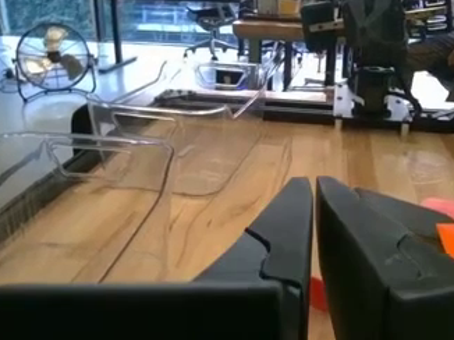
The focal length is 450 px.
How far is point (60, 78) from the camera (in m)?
4.02
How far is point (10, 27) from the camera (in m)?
4.70
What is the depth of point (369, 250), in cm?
6.8
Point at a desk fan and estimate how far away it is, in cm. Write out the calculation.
Location: (55, 60)
Endpoints: (16, 65), (89, 55)
Span in pixels = sqrt((89 - 16)^2 + (65 - 55)^2) = 74 px
Real span: about 63.8 cm
Depth = focal length * real span / span in pixels = 450 * 63.8 / 74 = 388.0 cm
